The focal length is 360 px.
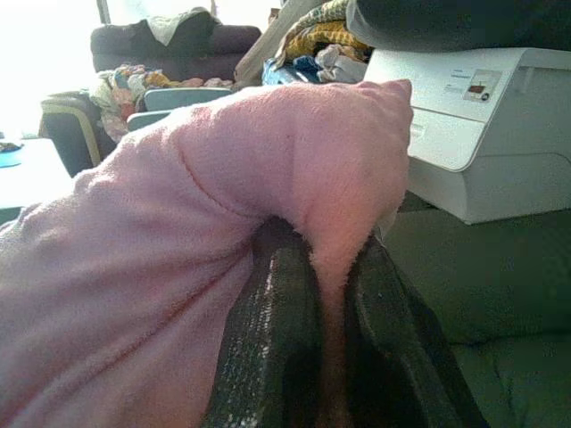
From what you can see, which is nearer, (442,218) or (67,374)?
(67,374)

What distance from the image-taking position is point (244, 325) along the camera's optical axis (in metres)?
0.063

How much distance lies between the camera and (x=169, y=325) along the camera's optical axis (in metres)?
0.092

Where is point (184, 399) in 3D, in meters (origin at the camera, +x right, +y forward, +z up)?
(-0.023, 0.081, -0.044)

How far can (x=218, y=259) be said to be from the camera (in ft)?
0.325

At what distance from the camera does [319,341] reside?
62mm

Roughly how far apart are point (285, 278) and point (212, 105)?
59 millimetres

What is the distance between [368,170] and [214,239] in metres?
0.045

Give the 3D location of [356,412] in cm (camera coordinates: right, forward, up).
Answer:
(1.3, 6.6, -3.8)

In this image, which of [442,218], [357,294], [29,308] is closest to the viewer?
[357,294]

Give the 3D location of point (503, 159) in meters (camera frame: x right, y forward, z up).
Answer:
(0.363, 0.602, 0.080)

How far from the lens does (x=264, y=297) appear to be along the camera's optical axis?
64mm

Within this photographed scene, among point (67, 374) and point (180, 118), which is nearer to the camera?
point (67, 374)

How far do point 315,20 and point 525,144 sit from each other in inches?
29.90

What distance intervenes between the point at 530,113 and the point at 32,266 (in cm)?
67.2

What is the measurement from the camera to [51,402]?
8.0cm

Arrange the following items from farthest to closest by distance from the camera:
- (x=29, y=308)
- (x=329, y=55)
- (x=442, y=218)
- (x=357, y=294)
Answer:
(x=329, y=55) > (x=442, y=218) > (x=29, y=308) > (x=357, y=294)

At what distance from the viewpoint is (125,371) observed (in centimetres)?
8.3

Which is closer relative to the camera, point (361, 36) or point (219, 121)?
point (219, 121)

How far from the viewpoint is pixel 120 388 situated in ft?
0.265

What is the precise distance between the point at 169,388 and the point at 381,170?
0.069 m

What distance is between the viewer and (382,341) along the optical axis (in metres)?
0.058

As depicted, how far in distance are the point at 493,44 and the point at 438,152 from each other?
7.10 inches
